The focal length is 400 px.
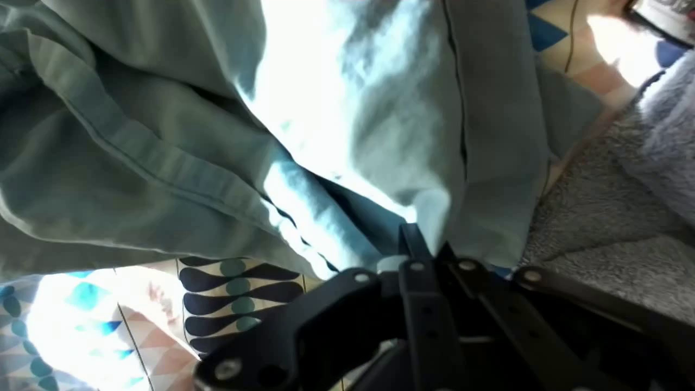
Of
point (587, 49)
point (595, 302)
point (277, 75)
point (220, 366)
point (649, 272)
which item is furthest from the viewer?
point (649, 272)

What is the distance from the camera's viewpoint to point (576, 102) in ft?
0.722

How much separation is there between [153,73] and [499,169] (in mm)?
191

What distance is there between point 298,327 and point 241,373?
0.018m

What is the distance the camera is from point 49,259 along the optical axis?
0.735 feet

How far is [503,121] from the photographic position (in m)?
0.216

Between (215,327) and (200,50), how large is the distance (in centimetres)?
21.3

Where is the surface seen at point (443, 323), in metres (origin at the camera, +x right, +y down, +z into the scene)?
(0.022, 0.029, 0.092)

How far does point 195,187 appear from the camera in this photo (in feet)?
0.667

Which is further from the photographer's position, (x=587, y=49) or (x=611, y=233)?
(x=611, y=233)

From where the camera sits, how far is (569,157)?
0.239 m

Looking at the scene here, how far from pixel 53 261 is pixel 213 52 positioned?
0.151m

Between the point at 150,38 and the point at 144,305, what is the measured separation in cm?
20.6

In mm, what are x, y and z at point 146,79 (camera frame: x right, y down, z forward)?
(-101, -59, 198)

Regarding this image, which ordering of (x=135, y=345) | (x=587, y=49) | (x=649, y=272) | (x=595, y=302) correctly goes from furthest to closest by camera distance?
(x=135, y=345) > (x=649, y=272) > (x=587, y=49) > (x=595, y=302)

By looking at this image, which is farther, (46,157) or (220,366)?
(46,157)

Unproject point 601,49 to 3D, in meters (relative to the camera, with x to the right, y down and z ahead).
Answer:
(0.134, -0.080, 0.213)

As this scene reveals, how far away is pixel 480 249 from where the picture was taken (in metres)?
0.259

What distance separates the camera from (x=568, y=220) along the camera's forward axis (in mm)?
249

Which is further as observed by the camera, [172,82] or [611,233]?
[611,233]

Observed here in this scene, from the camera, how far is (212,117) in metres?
0.203

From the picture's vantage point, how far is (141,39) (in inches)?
7.20

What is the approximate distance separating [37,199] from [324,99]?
0.144 metres
